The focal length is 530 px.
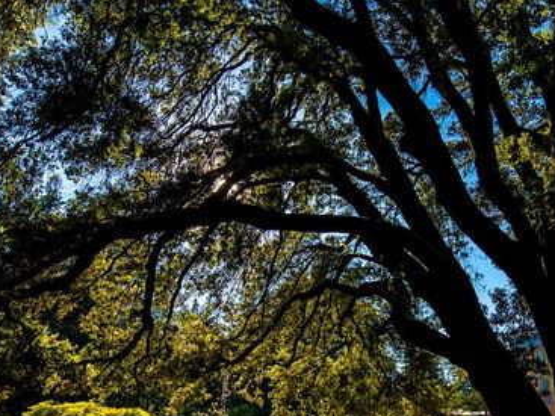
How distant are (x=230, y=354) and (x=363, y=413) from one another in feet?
12.0

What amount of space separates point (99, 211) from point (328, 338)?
718 centimetres

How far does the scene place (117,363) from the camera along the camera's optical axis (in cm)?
999

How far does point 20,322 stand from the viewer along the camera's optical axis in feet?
26.6

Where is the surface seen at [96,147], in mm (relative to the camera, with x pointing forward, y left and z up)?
(8425, 2702, 884)

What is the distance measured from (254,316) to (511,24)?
938 cm

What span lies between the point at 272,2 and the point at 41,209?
5.98 m

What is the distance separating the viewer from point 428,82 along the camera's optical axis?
35.4ft

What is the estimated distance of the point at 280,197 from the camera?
1105 cm

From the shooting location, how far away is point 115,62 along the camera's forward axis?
10.1 m

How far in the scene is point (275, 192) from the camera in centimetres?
1079

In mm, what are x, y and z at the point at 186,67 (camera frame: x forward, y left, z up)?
(11493, 1824, 2871)

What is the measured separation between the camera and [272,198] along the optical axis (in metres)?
10.8

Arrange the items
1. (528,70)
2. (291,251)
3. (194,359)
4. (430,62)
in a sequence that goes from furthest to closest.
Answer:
(291,251) → (194,359) → (430,62) → (528,70)

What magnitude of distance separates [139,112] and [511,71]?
593 cm

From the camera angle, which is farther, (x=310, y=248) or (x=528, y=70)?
(x=310, y=248)

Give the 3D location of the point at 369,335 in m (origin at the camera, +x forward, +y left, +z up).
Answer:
(10.99, -1.98, -2.72)

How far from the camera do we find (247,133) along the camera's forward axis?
24.3 feet

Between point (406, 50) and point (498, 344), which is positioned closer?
point (498, 344)

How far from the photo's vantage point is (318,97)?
37.1ft

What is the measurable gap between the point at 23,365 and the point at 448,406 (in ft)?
30.4

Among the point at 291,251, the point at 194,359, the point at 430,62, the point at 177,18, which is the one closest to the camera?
the point at 430,62

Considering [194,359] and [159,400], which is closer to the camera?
[194,359]
